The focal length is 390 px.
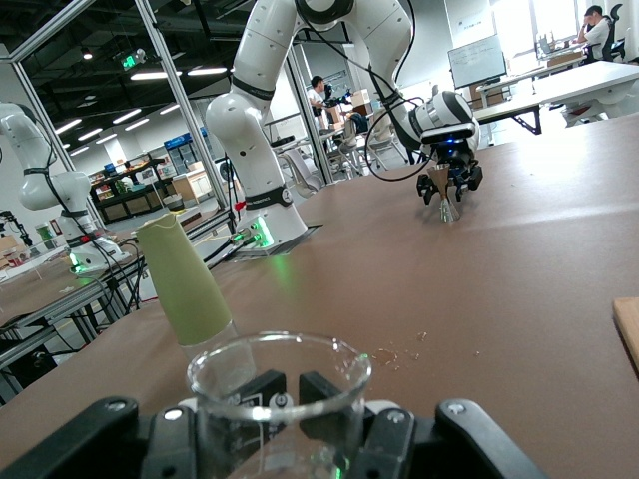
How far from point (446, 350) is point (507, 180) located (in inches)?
26.08

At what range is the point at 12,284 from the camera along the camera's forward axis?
1837 mm

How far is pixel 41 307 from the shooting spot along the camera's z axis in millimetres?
1252

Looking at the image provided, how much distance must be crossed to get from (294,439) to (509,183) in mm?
971

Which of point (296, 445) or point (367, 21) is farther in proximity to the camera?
point (367, 21)

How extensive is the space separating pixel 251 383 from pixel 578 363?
35.8cm

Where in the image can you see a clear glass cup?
(279, 394)

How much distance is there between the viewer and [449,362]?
0.419 meters

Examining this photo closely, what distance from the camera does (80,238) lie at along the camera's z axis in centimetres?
150.5

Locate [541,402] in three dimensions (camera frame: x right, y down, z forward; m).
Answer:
(0.193, 0.142, 0.336)

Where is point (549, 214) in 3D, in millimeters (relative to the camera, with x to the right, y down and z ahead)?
(411, -49, 693)

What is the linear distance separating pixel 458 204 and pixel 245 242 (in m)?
0.549

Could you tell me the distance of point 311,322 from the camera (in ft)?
1.960

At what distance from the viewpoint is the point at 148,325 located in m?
0.790

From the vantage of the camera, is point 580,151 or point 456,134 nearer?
point 456,134

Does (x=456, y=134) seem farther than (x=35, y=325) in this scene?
No

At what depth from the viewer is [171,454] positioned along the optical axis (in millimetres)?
86

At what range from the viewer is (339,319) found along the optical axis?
22.82 inches
